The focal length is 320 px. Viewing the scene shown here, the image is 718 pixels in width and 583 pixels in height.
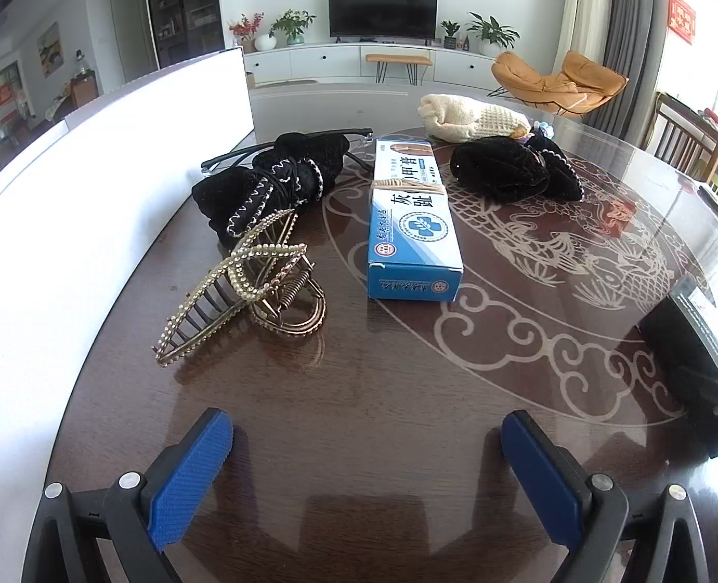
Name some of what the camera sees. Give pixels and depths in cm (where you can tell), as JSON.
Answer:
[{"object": "white panel", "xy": [61, 179]}, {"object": "blue-and-white carton", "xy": [415, 221], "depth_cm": 14.9}, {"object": "black velvet hair bow", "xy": [274, 184], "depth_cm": 16.6}]

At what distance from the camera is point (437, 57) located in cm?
202.4

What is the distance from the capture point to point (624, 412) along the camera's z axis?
104 mm

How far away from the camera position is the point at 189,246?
181 mm

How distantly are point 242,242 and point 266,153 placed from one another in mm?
69

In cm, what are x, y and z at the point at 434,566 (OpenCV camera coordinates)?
(2.5, 9.0, 7.5)

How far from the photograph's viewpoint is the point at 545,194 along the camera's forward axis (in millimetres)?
219

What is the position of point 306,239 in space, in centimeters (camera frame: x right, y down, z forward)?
(-3.0, -3.0, 17.9)

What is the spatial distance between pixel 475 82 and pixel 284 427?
287.3 cm

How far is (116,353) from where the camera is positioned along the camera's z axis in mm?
130

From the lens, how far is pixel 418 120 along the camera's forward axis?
1.042ft

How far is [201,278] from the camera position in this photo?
0.161m

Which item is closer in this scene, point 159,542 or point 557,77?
point 159,542

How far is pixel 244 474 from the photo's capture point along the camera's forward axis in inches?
3.83

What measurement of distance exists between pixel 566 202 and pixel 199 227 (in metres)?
0.278

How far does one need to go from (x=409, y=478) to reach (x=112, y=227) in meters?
0.198

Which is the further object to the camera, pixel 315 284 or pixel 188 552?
pixel 315 284

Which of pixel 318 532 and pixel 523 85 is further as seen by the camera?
pixel 523 85
